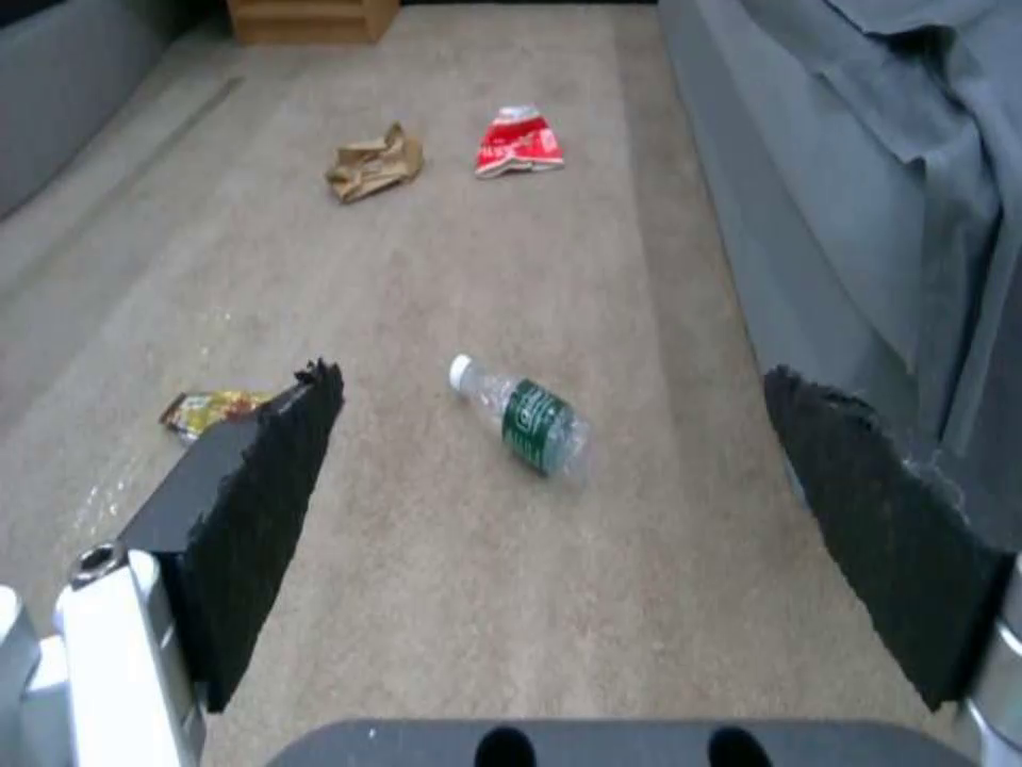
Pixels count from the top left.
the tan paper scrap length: 17.7 cm
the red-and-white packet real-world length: 14.7 cm
